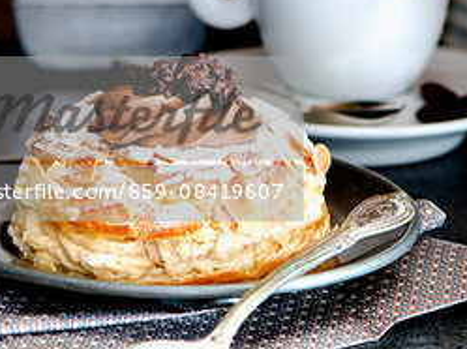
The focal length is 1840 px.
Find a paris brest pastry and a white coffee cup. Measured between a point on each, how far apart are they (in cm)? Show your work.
Paris brest pastry: pixel (171, 184), depth ≈ 54.3 cm
White coffee cup: pixel (334, 2), depth ≈ 70.4 cm
Offset across the image ≈ 8.3 cm
Depth offset = 70.4 - 54.3 = 16.1 cm
Straight-line distance = √(offset across the image² + depth offset²) = √(8.3² + 16.1²) = 18.1 cm
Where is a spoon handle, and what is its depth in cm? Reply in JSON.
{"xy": [319, 254], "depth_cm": 53.8}
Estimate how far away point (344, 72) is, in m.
0.72
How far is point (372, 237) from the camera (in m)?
0.56
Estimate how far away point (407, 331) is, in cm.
54.2
